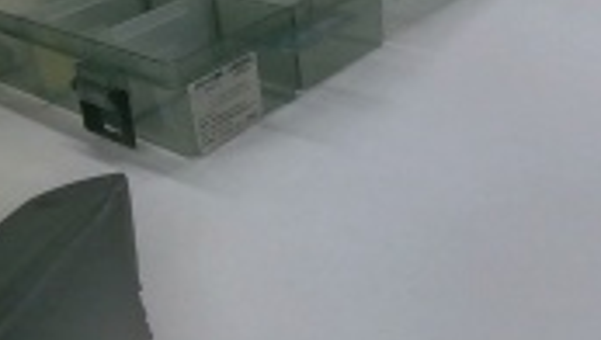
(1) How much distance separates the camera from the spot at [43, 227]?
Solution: Approx. 3.2 in
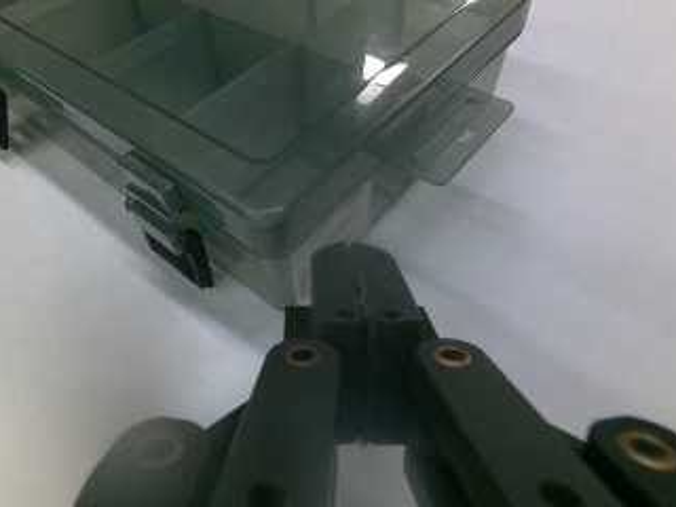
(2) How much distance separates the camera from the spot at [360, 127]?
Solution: Approx. 4.6 in
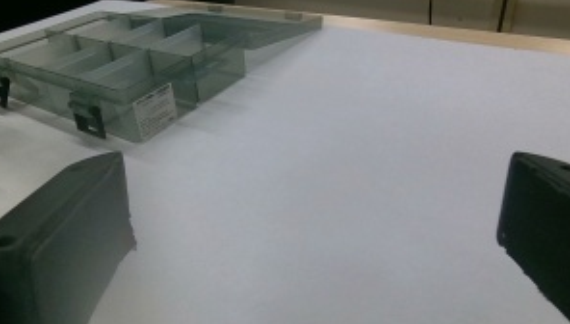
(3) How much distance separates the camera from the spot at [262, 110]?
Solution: Approx. 12.1 in
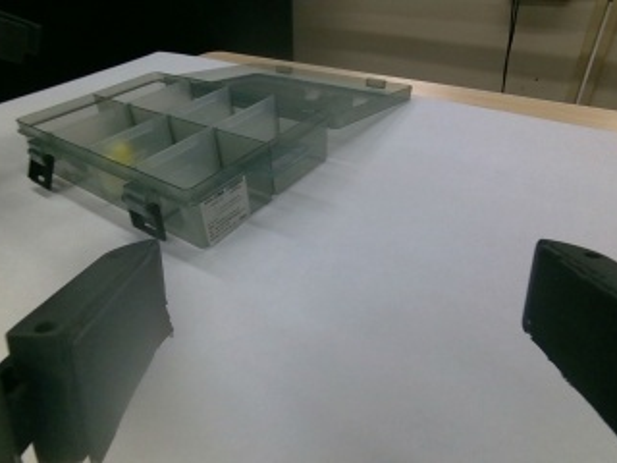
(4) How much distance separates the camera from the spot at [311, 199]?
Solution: Approx. 10.6 in
